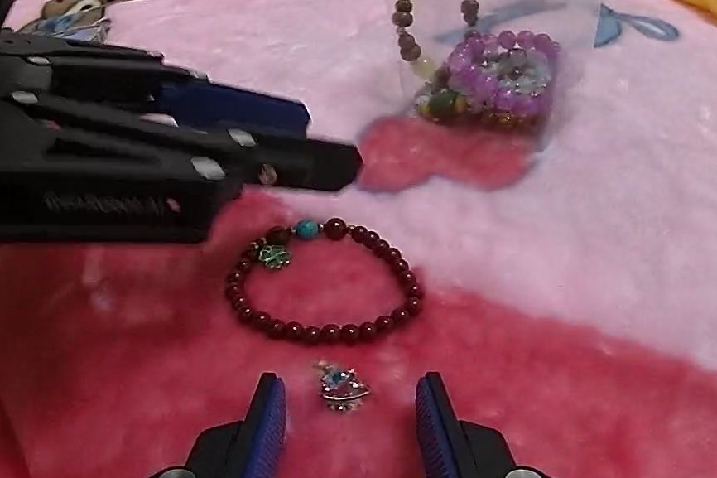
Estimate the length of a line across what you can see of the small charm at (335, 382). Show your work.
True size ~ 1.6 cm
Opposite edges: (319, 364), (357, 408)
Size in the image = sqrt((357 - 319)**2 + (408 - 364)**2) = 58 px
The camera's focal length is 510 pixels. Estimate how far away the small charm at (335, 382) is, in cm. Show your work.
Distance = focal length * true size / size in the image = 510 * 1.6 / 58 = 14.1 cm
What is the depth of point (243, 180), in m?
0.130
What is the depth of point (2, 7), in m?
0.087
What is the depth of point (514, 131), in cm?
20.9
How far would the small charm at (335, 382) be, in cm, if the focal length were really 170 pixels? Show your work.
Distance = focal length * true size / size in the image = 170 * 1.6 / 58 = 4.7 cm
